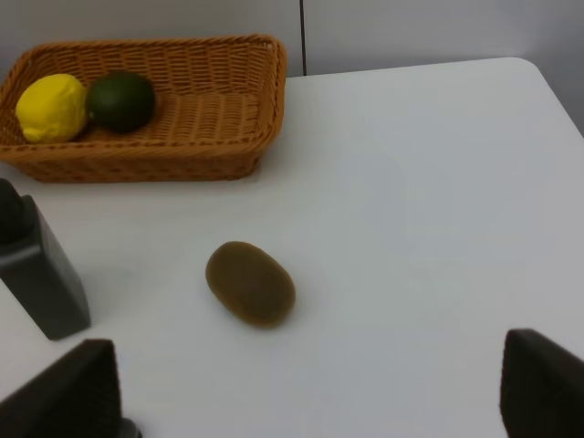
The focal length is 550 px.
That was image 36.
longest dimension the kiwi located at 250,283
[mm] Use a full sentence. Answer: Tip to tip, the kiwi located at 250,283 measures about 82 millimetres.
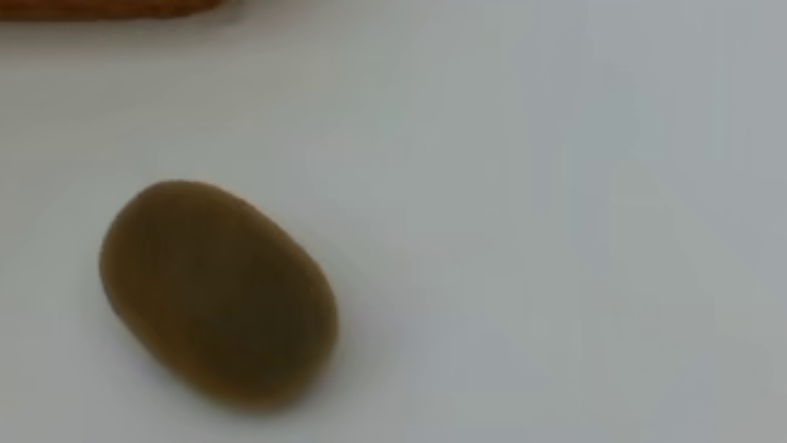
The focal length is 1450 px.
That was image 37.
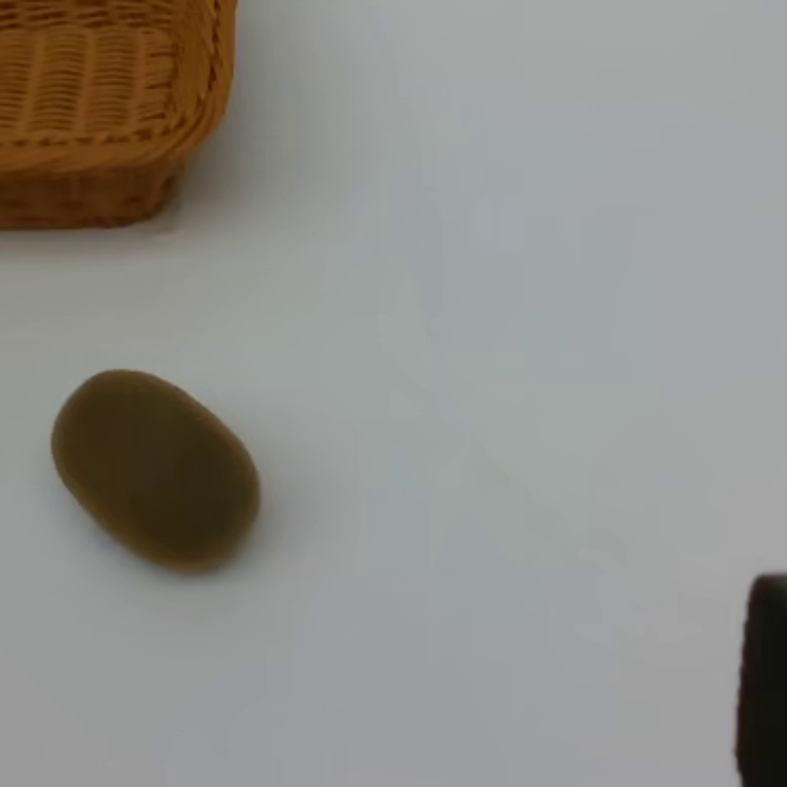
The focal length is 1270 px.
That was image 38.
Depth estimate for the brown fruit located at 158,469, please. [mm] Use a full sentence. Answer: Measured from the camera, the brown fruit located at 158,469 is 425 millimetres away.
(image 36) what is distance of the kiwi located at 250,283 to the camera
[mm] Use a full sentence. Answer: The distance between the camera and the kiwi located at 250,283 comes out to 425 millimetres.
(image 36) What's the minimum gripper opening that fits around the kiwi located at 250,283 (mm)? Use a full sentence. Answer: A grasp on the kiwi located at 250,283 requires a jaw opening of about 54 millimetres.
